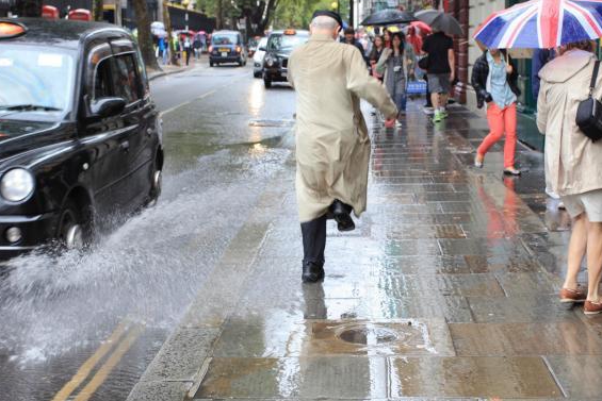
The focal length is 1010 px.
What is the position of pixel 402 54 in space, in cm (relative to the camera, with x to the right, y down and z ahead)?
(203, -293, 2028)

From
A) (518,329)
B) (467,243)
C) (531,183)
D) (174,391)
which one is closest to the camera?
(174,391)

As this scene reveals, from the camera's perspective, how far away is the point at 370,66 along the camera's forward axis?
28.8 meters

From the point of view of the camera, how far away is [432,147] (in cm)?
1570

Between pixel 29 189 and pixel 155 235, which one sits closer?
pixel 29 189

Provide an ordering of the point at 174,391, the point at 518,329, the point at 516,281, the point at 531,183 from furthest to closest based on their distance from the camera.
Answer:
the point at 531,183, the point at 516,281, the point at 518,329, the point at 174,391

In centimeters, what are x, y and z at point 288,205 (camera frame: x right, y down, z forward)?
(-13, 6, 1065)

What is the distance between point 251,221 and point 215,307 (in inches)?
124

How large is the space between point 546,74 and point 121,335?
3.17m

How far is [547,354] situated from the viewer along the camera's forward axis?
5.57 m

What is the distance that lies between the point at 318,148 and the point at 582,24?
1.96 metres

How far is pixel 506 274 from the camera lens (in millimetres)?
7450

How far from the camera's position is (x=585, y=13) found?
21.9 ft

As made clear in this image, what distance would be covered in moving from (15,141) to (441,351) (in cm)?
339

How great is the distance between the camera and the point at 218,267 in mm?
7756

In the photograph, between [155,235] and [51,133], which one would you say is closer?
[51,133]

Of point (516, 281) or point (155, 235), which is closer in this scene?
point (516, 281)

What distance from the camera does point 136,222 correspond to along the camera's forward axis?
933cm

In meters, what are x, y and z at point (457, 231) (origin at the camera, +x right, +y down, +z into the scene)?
(1.41, 0.28, 9.10)

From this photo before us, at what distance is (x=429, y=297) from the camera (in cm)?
687

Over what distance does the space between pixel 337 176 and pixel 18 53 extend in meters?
2.95

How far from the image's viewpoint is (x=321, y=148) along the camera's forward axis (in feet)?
23.4

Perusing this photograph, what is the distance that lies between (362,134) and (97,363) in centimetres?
267
